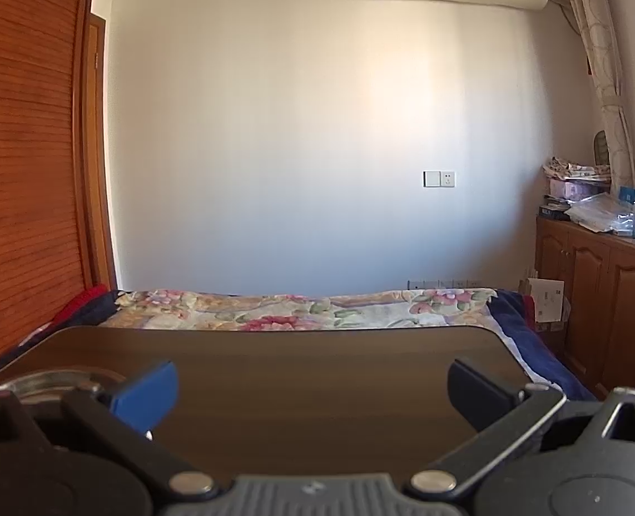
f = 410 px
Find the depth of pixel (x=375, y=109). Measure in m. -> approximately 2.08 m
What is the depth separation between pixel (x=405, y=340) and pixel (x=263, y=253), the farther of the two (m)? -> approximately 1.76 m
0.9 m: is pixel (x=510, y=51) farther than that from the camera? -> yes
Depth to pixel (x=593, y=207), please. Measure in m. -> approximately 1.60 m
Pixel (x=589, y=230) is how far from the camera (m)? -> approximately 1.53 m
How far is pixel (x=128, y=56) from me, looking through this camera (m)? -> approximately 2.13 m
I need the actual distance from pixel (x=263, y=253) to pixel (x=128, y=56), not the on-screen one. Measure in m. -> approximately 1.50 m
